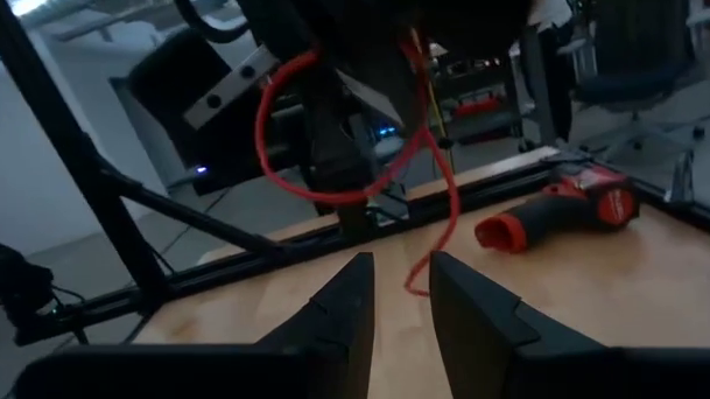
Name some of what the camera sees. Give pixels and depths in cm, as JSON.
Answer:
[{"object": "power drill", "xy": [559, 212], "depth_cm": 42.7}]

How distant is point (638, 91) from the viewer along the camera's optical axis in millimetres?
2111

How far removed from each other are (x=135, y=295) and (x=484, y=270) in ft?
1.86

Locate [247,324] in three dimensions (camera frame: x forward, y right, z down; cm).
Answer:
(49.2, -13.9, 16.3)

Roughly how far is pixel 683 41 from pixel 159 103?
9.330 feet

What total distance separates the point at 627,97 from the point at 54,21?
5.42 metres

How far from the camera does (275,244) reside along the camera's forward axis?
0.62 metres

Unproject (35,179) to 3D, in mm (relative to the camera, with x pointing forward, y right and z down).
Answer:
(4170, -3480, -222)

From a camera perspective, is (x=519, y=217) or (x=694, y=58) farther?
(x=694, y=58)

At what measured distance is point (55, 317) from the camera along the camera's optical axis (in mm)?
682

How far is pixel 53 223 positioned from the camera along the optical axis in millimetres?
4288

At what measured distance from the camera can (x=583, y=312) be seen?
327mm

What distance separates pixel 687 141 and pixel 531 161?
238.2 centimetres

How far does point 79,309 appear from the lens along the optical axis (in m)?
0.69

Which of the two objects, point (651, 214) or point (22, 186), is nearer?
point (651, 214)

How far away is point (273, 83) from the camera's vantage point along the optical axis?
174 mm

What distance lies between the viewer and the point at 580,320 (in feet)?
1.05

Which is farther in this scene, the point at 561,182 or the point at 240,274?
the point at 240,274
